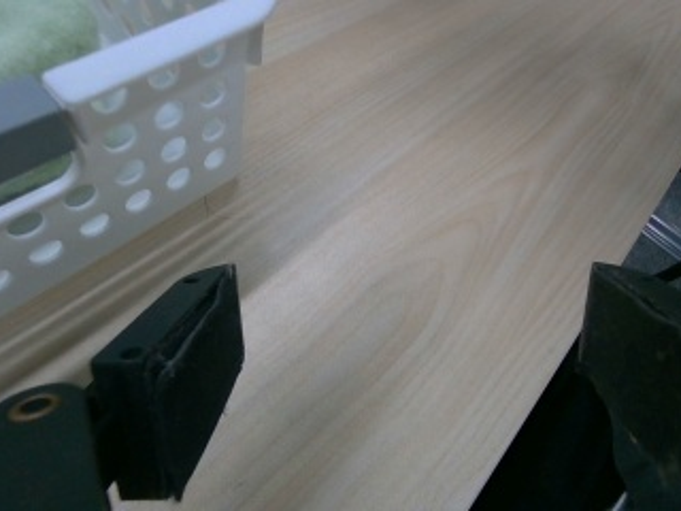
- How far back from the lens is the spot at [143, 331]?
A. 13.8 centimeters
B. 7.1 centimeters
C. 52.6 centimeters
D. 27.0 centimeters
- B
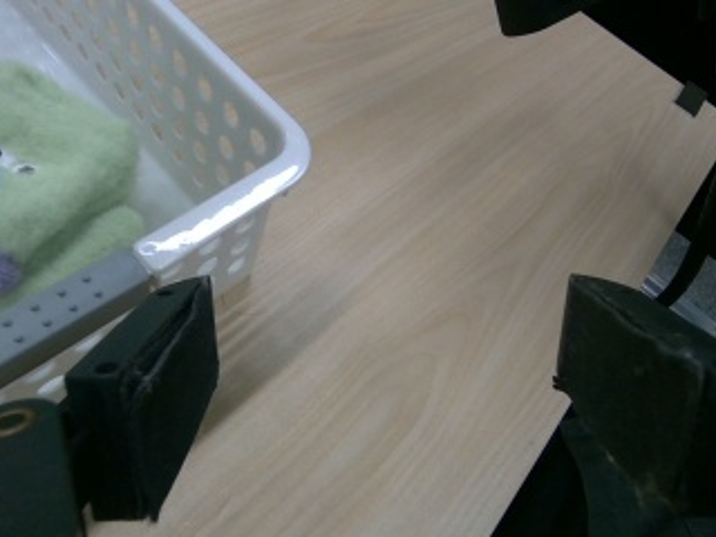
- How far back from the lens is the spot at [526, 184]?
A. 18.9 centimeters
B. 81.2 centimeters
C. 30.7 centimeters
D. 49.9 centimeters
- C
